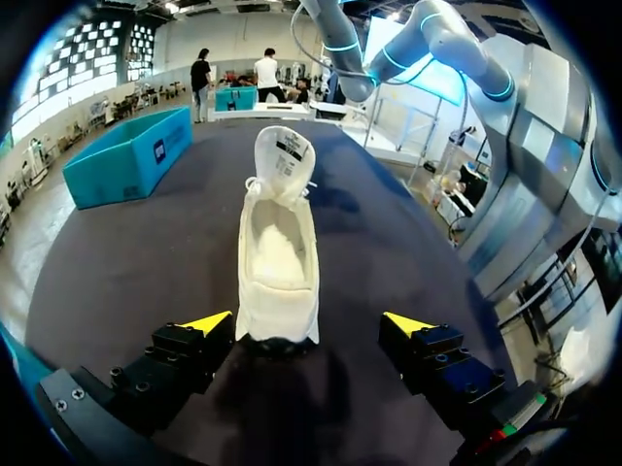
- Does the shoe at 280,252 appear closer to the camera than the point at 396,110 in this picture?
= Yes
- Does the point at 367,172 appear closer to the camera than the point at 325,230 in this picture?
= No
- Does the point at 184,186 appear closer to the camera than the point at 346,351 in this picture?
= No
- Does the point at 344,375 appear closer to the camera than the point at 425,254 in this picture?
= Yes
